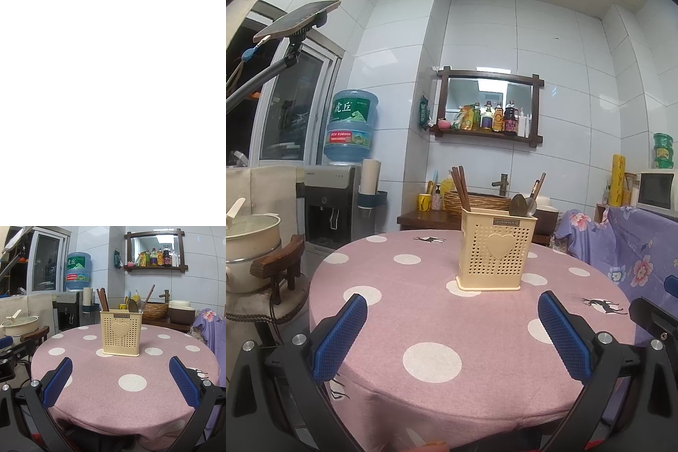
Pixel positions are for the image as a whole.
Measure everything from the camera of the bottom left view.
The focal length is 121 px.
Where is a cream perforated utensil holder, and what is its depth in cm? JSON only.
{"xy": [121, 331], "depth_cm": 40.0}
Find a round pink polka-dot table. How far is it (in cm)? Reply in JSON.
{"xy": [100, 373], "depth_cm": 31.4}
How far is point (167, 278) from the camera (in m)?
1.27
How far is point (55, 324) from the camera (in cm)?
119.3
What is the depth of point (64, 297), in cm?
107.3
